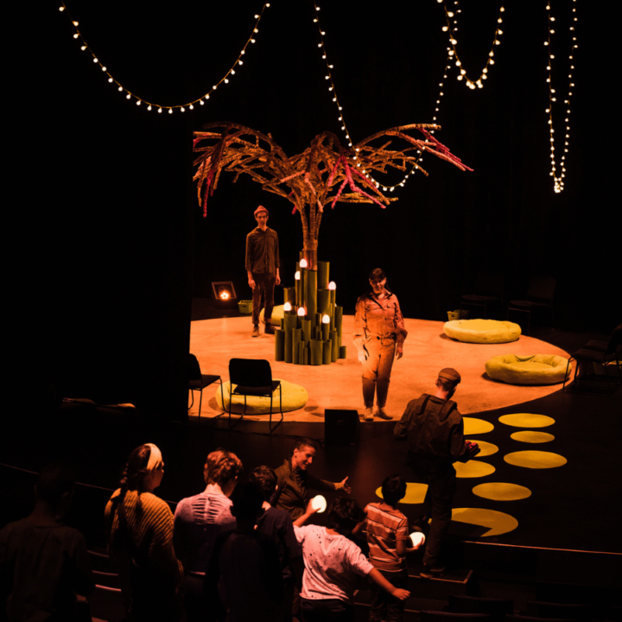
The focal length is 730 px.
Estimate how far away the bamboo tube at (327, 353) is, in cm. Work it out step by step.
Edges: (327, 340), (326, 364)
Real size ≈ 29.9 cm
Apparent size = √((327 − 326)² + (364 − 340)²) = 24 px
Depth = focal length × real size ÷ apparent size = 730 × 29.9 ÷ 24 = 909.5 cm
